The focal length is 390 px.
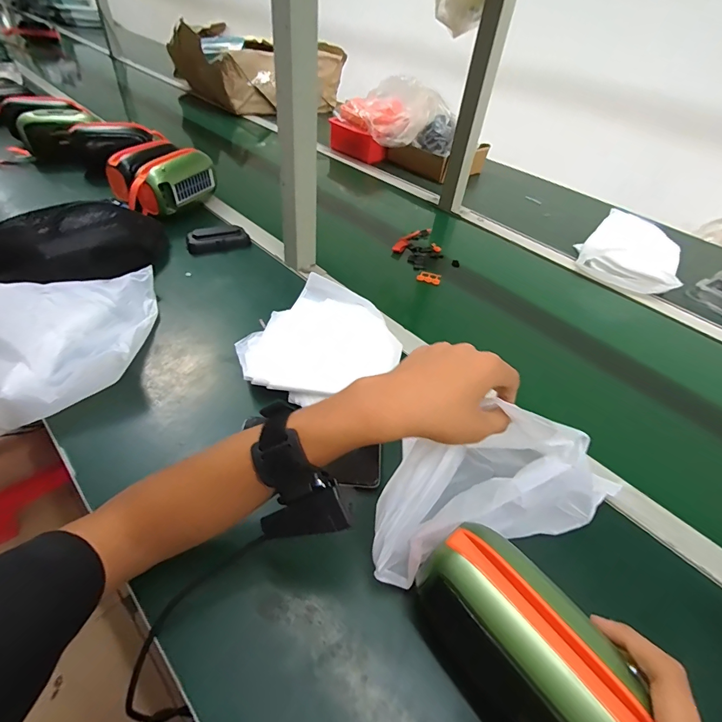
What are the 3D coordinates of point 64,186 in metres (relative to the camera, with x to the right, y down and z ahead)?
(-0.696, -0.410, 0.915)

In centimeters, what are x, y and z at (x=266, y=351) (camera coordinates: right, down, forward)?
(-12.5, -1.3, 51.6)

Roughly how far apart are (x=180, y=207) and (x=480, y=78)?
0.639 metres

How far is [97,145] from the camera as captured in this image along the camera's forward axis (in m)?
0.890

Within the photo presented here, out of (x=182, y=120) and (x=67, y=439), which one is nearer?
(x=67, y=439)

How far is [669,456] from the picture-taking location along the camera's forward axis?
2.027 feet

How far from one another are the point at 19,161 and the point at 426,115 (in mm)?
1019

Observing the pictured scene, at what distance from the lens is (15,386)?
436 millimetres

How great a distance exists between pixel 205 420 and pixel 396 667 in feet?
1.006

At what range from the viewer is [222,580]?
0.323 meters

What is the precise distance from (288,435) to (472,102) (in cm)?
81.6

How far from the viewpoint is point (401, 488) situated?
12.20 inches

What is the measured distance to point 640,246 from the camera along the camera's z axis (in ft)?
2.752

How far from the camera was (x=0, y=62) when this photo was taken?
1.425 meters

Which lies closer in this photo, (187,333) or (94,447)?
(94,447)

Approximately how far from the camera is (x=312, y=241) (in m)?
0.668

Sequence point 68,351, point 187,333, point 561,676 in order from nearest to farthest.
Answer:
point 561,676 < point 68,351 < point 187,333

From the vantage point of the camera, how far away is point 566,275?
826mm

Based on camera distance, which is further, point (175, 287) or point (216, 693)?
point (175, 287)

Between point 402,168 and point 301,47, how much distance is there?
730 millimetres

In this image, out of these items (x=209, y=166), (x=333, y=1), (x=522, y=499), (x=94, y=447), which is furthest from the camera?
(x=333, y=1)

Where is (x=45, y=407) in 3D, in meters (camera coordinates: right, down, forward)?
(-0.340, 0.050, 0.421)

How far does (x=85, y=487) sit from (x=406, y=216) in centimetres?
104.5
